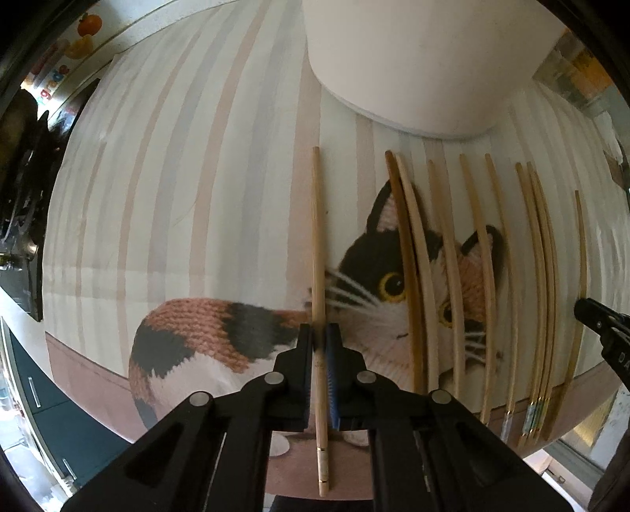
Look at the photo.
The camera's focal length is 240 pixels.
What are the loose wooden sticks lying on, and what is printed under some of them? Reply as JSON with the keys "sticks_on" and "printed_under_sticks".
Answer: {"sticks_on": "striped covering", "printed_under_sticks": "cat"}
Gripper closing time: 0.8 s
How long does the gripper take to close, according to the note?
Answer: 0.8 s
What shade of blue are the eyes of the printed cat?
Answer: The printed cat's eyes are not blue; they are yellow-orange.
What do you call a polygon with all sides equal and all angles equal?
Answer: It is called a regular polygon.
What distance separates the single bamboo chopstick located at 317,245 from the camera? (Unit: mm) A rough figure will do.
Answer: approx. 129 millimetres
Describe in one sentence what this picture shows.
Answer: A black gripper is positioned around a wooden chopstick on a striped surface with a cat picture, with more chopsticks lying to the right and a white round container behind them.
